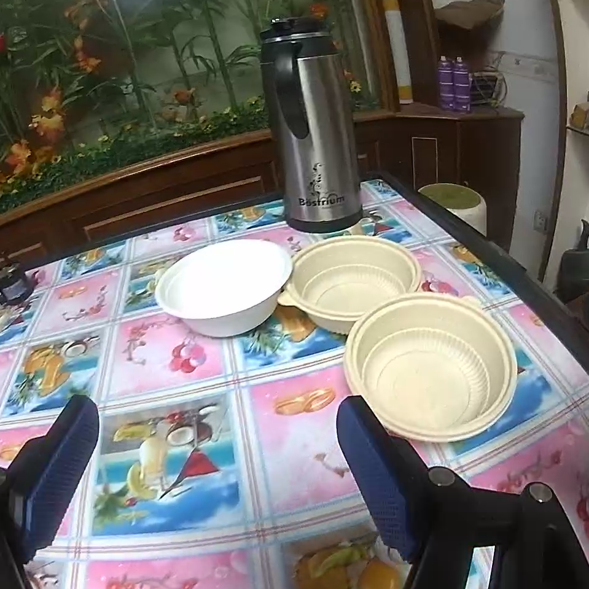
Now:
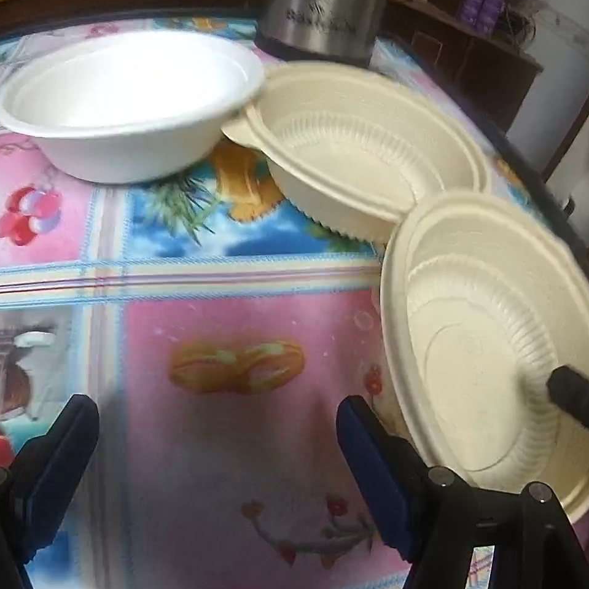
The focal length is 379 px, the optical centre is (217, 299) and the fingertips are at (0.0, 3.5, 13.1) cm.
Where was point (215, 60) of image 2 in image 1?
[265, 257]
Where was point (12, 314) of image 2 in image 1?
[195, 402]
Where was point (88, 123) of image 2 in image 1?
[211, 308]
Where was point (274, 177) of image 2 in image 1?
[309, 317]
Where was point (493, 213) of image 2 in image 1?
[418, 300]
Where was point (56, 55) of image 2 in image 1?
[177, 265]
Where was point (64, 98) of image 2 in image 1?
[188, 293]
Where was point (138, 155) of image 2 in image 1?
[239, 320]
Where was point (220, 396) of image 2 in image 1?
[300, 415]
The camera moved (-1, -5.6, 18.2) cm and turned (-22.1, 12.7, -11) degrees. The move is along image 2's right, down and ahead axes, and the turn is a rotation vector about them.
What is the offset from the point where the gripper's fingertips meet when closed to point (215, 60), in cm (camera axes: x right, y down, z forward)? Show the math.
Same point in image 1: (265, 257)
Lens distortion: too large to triangulate
Estimated depth ≈ 20.0 cm
Right of the camera ≈ -0.1 cm
Down from the camera ≈ -14.7 cm
From the fingertips = (right, down, depth) - fingertips = (-0.1, -14.7, 20.0) - (0.0, 3.5, 13.1) = (-0.1, -18.2, 6.9) cm
Between the fingers? no
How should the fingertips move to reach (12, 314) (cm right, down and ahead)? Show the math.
Same point in image 1: (195, 402)
Lens distortion: too large to triangulate
Estimated depth ≈ 14.9 cm
Right of the camera ≈ -9.0 cm
Down from the camera ≈ 0.7 cm
From the fingertips = (right, down, depth) - fingertips = (-9.0, 0.7, 14.9) - (0.0, 3.5, 13.1) = (-9.0, -2.8, 1.8) cm
Between the fingers? no
